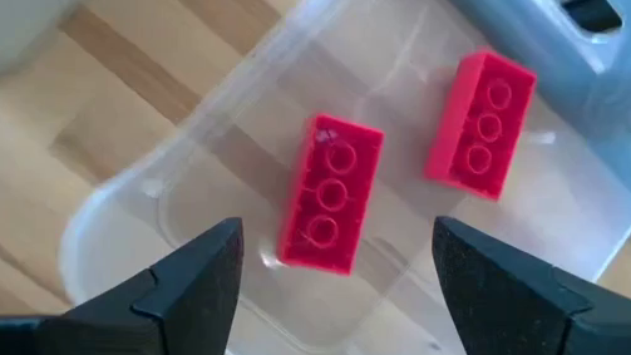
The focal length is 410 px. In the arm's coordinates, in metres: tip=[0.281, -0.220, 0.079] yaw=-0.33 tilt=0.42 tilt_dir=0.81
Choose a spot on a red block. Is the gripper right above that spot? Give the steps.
Red block: pixel (319, 238)
Where the gripper would land: (300, 209)
Gap right in the image ≈ 0.007 m
Gap up in the image ≈ -0.012 m
Image right, in the arm's axes = (cos(yaw), sin(yaw)) = (cos(-0.33), sin(-0.33)) = (0.946, -0.324)
Image up, in the arm's axes = (-sin(yaw), cos(yaw)) = (0.324, 0.946)
Move = gap right × image right + gap up × image up = 0.007 × (0.946, -0.324) + (-0.012) × (0.324, 0.946) = (0.003, -0.014) m
Goal = tip + move = (0.281, -0.220) + (0.003, -0.014) = (0.284, -0.234) m
Length of the move = √(0.003² + (-0.014)²) = 0.014 m
Lined up (within 0.02 m)? 0.014 < 0.02, so yes
